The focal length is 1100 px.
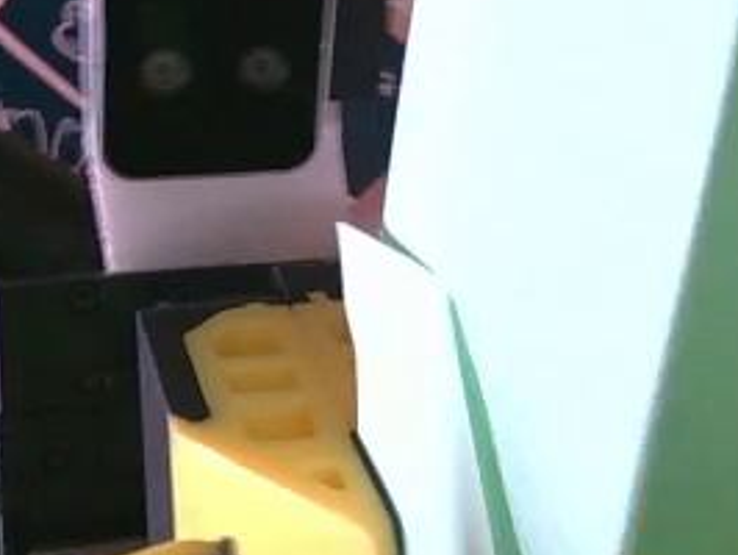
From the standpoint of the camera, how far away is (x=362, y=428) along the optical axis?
0.493 feet

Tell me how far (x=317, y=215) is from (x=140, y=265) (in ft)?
0.119

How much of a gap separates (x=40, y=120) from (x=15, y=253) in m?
0.494

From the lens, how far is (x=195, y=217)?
21.3cm

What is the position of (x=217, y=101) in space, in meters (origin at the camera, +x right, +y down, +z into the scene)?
(-0.028, -0.033, 0.202)

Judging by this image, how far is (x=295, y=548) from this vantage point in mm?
143

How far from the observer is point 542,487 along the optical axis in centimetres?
8.0

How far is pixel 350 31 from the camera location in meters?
0.203

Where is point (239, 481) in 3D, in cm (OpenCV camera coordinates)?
(-1.7, 2.7, 14.6)

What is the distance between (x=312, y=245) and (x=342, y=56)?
40 mm

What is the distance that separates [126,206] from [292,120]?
0.117 feet

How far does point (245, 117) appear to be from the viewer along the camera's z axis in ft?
0.674

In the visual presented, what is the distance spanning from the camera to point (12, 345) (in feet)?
0.645

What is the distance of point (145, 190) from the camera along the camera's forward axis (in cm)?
20.7

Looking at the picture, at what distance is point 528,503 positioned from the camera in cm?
8.2

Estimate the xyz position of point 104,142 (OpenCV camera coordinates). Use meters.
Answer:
(-0.049, -0.025, 0.200)
